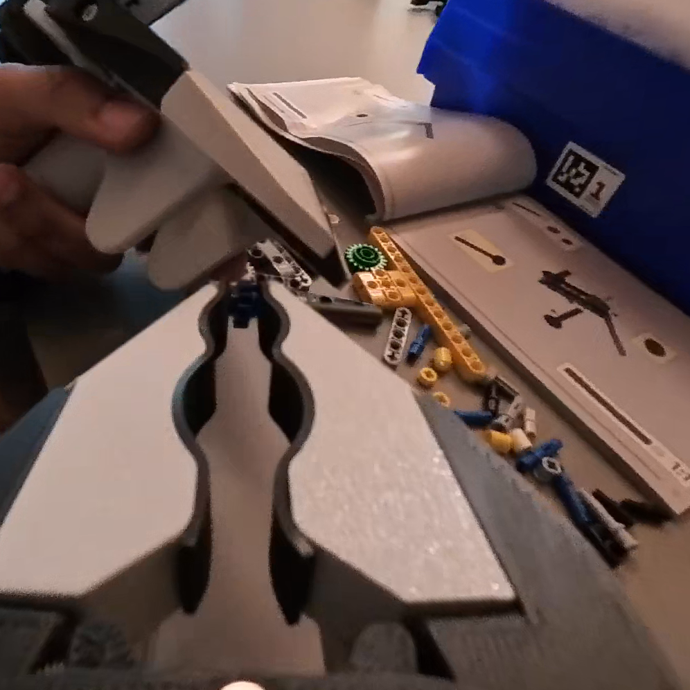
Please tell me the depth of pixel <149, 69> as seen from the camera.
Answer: I'd estimate 151 millimetres.
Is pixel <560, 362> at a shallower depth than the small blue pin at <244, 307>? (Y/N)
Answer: N.
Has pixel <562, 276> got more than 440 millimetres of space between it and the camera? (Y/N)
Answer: N.
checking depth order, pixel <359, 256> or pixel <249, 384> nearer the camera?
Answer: Pixel <249, 384> sits closer.
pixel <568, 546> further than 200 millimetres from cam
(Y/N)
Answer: N.
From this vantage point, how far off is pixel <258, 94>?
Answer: I'd estimate 385 millimetres.
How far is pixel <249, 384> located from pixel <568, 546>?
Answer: The distance is about 161 millimetres.
